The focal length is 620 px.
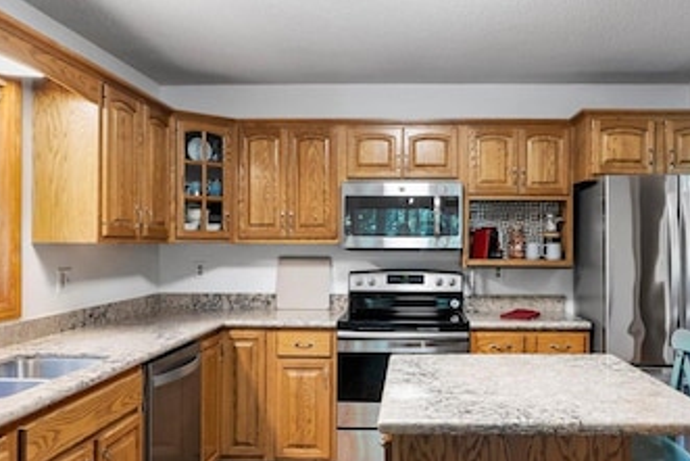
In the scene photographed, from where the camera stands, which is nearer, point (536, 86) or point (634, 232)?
point (634, 232)

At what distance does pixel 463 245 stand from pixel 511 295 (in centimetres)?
57

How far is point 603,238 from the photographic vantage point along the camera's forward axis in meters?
3.33

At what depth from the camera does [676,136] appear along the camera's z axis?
138 inches

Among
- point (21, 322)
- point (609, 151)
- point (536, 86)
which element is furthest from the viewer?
point (536, 86)

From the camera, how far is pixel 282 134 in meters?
4.12

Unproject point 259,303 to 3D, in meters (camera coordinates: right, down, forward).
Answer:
(-0.58, 0.52, 4.39)

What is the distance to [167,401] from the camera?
2875 mm

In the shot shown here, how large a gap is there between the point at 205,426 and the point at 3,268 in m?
1.29

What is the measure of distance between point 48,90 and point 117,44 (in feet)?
2.13

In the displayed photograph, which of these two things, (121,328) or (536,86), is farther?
(536,86)

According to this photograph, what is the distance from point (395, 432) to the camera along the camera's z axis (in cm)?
154

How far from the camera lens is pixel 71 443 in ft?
6.89

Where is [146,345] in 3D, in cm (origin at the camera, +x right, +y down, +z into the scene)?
(-87, 52, 285)

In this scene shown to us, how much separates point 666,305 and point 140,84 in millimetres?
3504

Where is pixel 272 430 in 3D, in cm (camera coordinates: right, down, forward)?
(-42, 119, 367)

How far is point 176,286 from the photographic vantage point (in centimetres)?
447

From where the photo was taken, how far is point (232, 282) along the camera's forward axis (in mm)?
4440

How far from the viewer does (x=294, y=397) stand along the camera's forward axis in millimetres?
3668

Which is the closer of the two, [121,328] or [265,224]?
[121,328]

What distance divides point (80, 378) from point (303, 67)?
2461 millimetres

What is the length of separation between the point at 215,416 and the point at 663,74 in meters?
3.49

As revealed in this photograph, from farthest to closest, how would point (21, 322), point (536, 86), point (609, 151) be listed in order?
1. point (536, 86)
2. point (609, 151)
3. point (21, 322)
